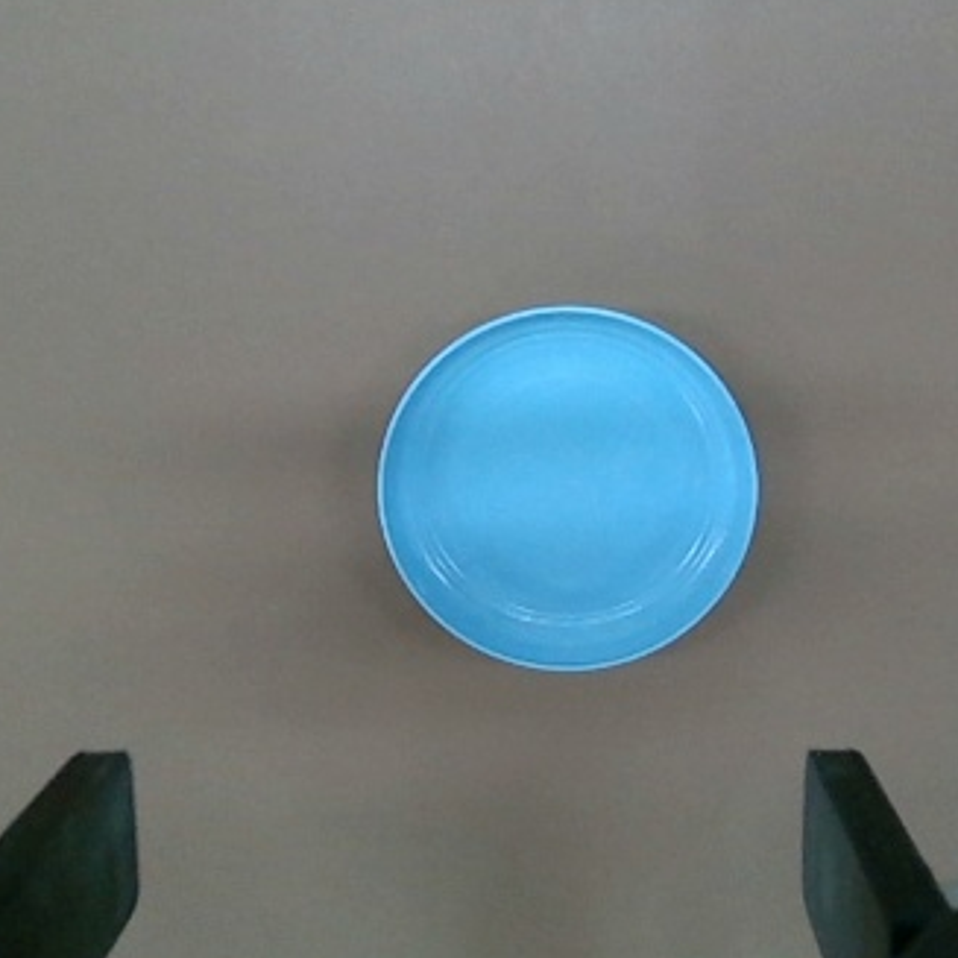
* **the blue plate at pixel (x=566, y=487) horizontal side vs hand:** right
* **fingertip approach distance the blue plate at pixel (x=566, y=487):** 44 centimeters
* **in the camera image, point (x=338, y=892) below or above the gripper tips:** below
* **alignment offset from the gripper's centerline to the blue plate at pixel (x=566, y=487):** right by 2 centimeters, down by 5 centimeters
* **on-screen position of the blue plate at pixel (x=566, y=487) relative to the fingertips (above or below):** above
